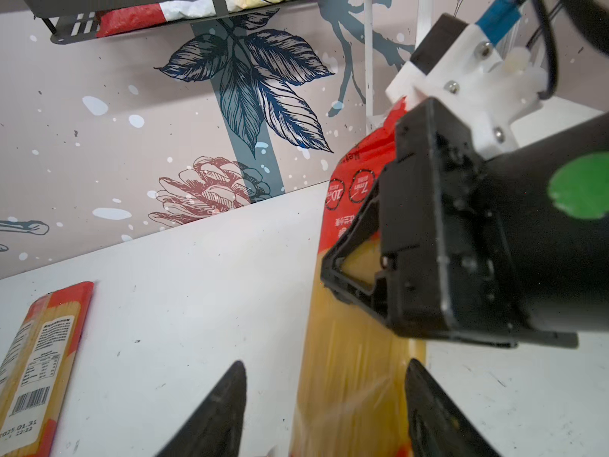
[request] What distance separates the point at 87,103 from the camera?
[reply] 47.6 centimeters
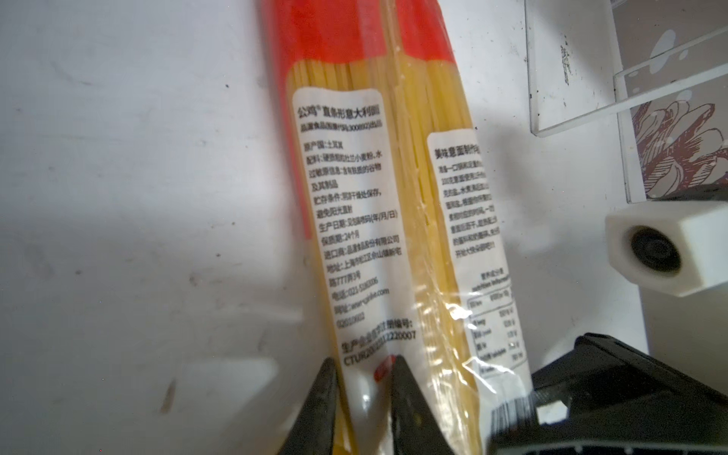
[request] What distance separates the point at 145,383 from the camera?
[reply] 7.3 centimeters
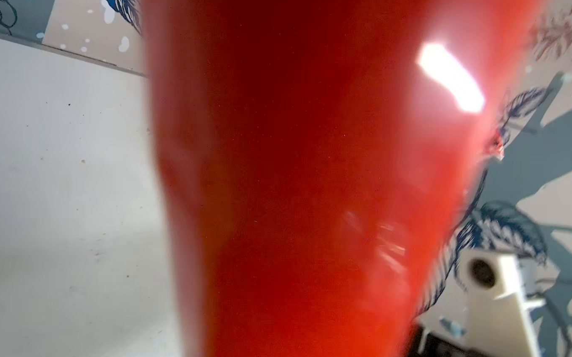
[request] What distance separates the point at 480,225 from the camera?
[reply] 62.8 centimeters
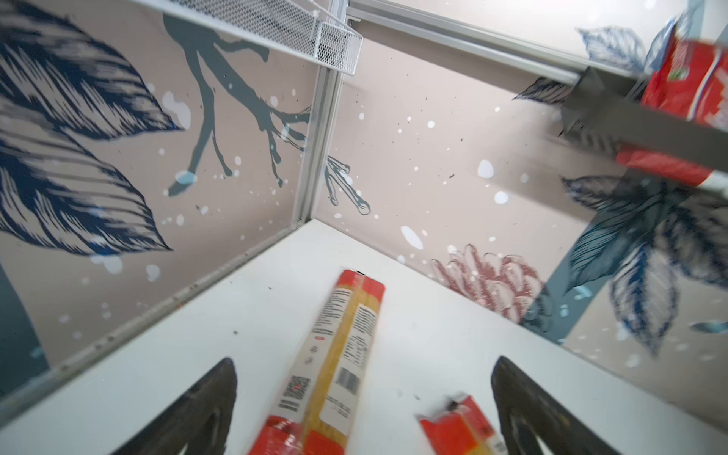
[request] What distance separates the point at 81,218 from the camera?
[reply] 26.1 centimeters
